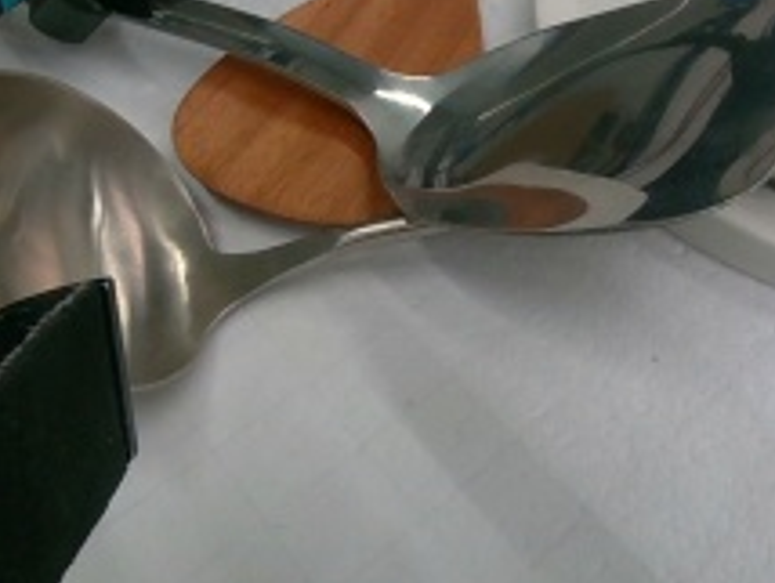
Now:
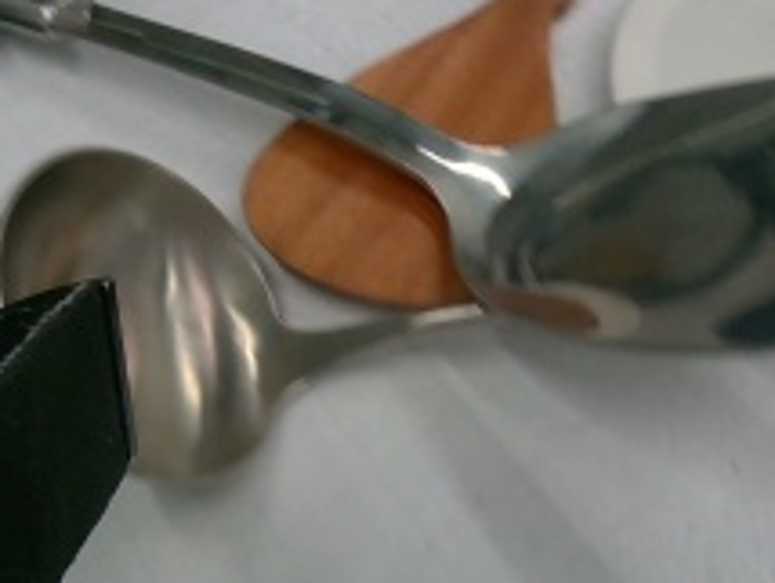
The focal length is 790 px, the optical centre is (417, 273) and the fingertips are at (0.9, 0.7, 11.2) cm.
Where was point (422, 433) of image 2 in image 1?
[353, 344]
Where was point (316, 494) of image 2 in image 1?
[250, 406]
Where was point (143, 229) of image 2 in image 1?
[65, 157]
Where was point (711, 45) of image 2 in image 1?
out of view
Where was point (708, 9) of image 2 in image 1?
out of view
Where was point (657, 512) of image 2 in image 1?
[581, 404]
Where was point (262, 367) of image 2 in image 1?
[194, 290]
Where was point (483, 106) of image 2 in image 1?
[411, 38]
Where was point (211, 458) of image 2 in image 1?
[142, 375]
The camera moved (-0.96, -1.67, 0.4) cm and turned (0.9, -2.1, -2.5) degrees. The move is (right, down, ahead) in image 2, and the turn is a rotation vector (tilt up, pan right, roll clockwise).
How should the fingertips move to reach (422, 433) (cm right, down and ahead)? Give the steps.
Same point in image 1: (353, 344)
Lens distortion: small
With the camera's turn undone = (353, 344) rotated by (-0.9, 2.1, 2.5) degrees = (379, 354)
Parallax in y = 354 - 433 = -79 px
Pixels from centre = 354 - 273 = 81 px
Depth = (focal length * move down - pixels from centre * move ahead) / parallax = (790 * (-1.67) - 81 * 0.4) / (-79) = (-1319.3 - 32.4) / (-79) = -1351.7 / (-79) = 17.1 cm
Right of the camera = (x - centre x) * depth / focal length = (422 - 417) * 17.1 / 790 = 0.1 cm
Down from the camera = (y - centre y) * depth / focal length = (433 - 273) * 17.1 / 790 = 3.5 cm
Offset = (right, down, depth) - fingertips = (0.1, 3.5, 17.1) - (0.9, 0.7, 11.2) = (-0.8, 2.8, 5.9) cm
Would the fingertips close on that exact spot? no
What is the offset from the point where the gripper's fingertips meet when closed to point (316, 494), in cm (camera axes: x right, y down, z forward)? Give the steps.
Same point in image 1: (250, 406)
Lens distortion: small
With the camera's turn undone = (250, 406) rotated by (-0.9, 2.1, 2.5) degrees = (274, 411)
Parallax in y = 411 - 494 = -83 px
Pixels from centre = 411 - 273 = 138 px
Depth = (focal length * move down - pixels from centre * move ahead) / parallax = (790 * (-1.67) - 138 * 0.4) / (-83) = (-1319.3 - 55.2) / (-83) = -1374.5 / (-83) = 16.6 cm
Right of the camera = (x - centre x) * depth / focal length = (316 - 417) * 16.6 / 790 = -2.1 cm
Down from the camera = (y - centre y) * depth / focal length = (494 - 273) * 16.6 / 790 = 4.6 cm
Offset = (right, down, depth) - fingertips = (-2.1, 4.6, 16.6) - (0.9, 0.7, 11.2) = (-3.0, 3.9, 5.4) cm
Would the fingertips close on that exact spot? no
